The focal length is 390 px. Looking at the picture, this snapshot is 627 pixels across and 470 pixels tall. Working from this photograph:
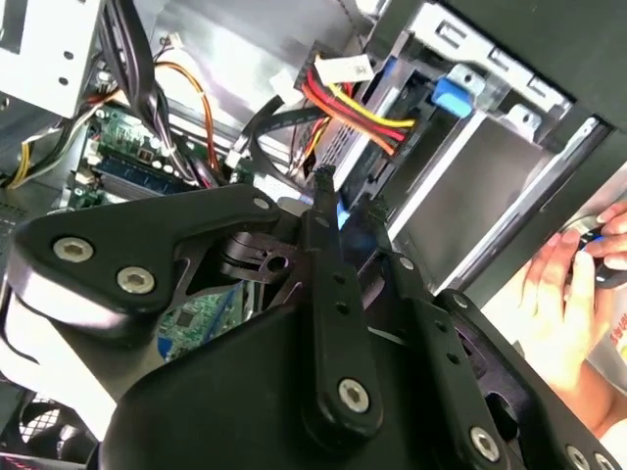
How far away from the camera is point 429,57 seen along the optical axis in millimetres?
168

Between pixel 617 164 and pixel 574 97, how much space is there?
1.64 inches

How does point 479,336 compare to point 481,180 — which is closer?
point 479,336

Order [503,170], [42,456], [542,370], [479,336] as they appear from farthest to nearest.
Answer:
[542,370], [42,456], [503,170], [479,336]

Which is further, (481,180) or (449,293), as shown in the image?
(481,180)

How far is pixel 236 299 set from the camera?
36.0 cm

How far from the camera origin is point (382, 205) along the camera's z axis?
6.18 inches

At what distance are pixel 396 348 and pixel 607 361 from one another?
2.173ft

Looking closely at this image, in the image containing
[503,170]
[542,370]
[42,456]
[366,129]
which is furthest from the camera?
[542,370]

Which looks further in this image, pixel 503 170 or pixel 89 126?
pixel 89 126

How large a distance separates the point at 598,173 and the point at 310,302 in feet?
0.54

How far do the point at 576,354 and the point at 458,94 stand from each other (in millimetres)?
405

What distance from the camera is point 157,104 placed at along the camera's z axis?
0.730 ft

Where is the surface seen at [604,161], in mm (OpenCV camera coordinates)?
(130, -32, 170)

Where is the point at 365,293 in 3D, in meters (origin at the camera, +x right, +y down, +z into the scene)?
(0.017, 0.019, 0.124)

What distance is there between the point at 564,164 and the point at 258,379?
6.90 inches

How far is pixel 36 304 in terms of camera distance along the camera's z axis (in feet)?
0.21

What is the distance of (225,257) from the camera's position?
0.340ft

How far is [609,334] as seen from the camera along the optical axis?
1.853ft

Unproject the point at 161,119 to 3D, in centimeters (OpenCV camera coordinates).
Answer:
(-8.9, -6.7, 22.9)

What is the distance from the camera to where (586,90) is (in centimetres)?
15.3

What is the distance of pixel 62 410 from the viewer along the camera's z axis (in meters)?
0.32

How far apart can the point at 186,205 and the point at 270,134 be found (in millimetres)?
243
